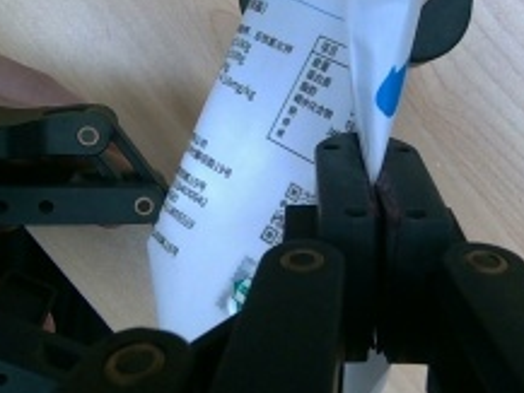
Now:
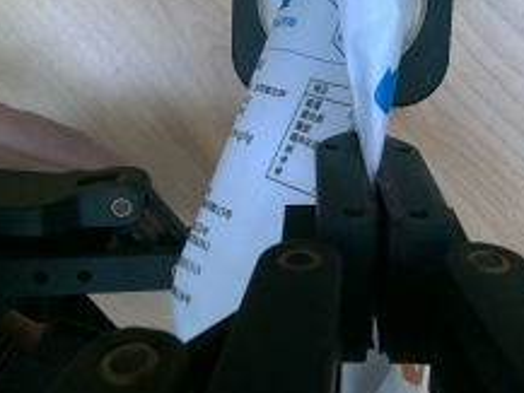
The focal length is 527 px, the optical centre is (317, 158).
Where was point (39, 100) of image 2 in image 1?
[23, 57]
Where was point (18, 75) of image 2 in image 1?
[1, 30]
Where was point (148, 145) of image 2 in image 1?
[137, 111]
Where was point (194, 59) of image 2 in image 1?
[192, 21]
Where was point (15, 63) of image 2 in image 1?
out of view
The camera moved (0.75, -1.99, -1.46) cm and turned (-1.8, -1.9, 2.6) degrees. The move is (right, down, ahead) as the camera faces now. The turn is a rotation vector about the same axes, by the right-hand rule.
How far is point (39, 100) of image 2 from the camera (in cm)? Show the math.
In image 1: (23, 57)
Lens distortion: small
Corrected for the turn = (23, 57) rotated by (1.8, 1.9, -2.6) degrees = (39, 55)
Disparity in y = 55 − 100 = -45 px
Pixels from centre = 55 − 158 = -103 px
Depth = (focal length × move down − pixels from centre × move ahead) ÷ disparity = (527 × (-1.99) − (-103) × (-1.46)) ÷ (-45) = (-1048.73 − 150.38) ÷ (-45) = -1199.11 ÷ (-45) = 26.6 cm
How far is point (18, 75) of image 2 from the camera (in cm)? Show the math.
In image 1: (1, 30)
Lens distortion: small
Corrected for the turn = (1, 30) rotated by (1.8, 1.9, -2.6) degrees = (16, 29)
Disparity in y = 29 − 75 = -46 px
Pixels from centre = 29 − 158 = -129 px
Depth = (focal length × move down − pixels from centre × move ahead) ÷ disparity = (527 × (-1.99) − (-129) × (-1.46)) ÷ (-46) = (-1048.73 − 188.34) ÷ (-46) = -1237.07 ÷ (-46) = 26.9 cm
